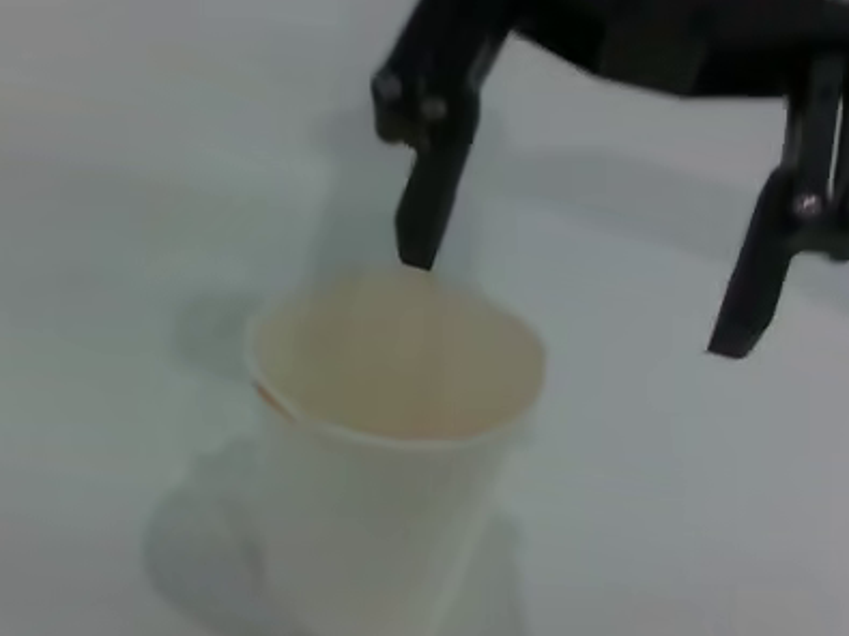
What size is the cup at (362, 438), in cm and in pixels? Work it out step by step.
Actual size ≈ 9.6 cm
Edge pixels: (290, 614), (429, 276)
Size in pixels = √((429 − 290)² + (614 − 276)²) = 365 px
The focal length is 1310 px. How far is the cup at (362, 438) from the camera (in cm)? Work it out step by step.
Depth = focal length × actual size ÷ size in pixels = 1310 × 9.6 ÷ 365 = 34.5 cm
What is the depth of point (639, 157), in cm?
58.3
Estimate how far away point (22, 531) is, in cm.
36.8
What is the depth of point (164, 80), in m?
0.601
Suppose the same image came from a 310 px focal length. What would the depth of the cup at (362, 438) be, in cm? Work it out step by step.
Depth = focal length × actual size ÷ size in pixels = 310 × 9.6 ÷ 365 = 8.2 cm
